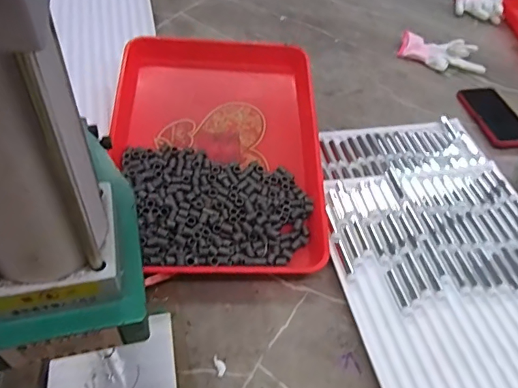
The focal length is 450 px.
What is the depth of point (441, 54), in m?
0.939
